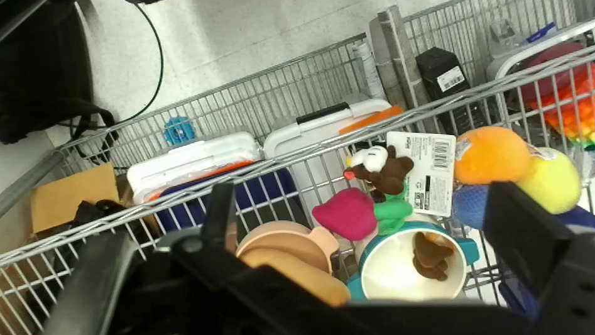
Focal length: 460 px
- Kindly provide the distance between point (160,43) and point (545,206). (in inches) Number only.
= 38.9
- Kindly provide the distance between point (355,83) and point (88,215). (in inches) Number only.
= 28.4
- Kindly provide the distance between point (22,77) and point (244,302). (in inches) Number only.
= 38.1
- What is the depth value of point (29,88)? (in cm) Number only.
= 89.9
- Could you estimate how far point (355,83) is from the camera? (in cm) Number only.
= 121.8
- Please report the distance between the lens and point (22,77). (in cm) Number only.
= 87.5
